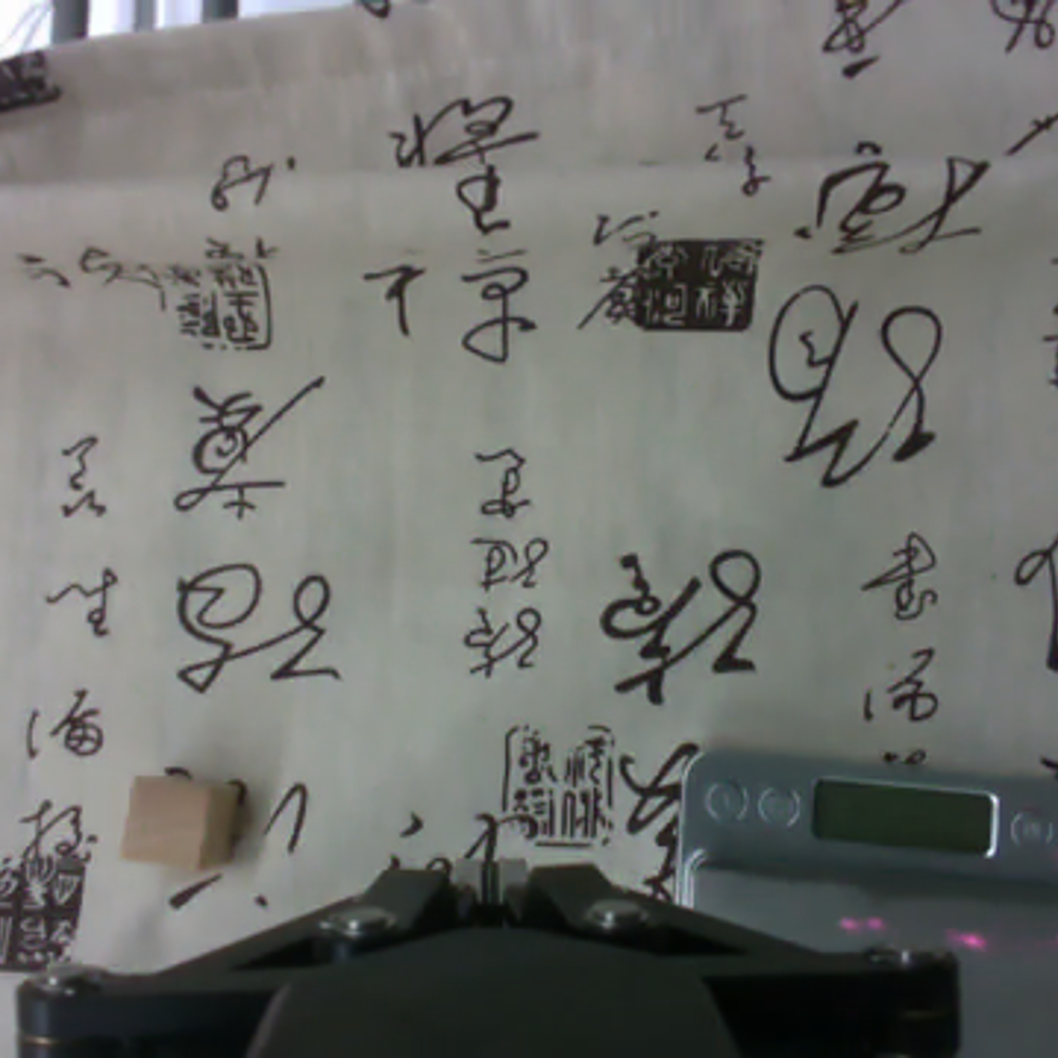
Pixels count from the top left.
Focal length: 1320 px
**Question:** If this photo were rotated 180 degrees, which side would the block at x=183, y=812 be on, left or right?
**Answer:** Right

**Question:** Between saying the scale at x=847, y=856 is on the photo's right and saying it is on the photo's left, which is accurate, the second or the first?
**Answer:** The first

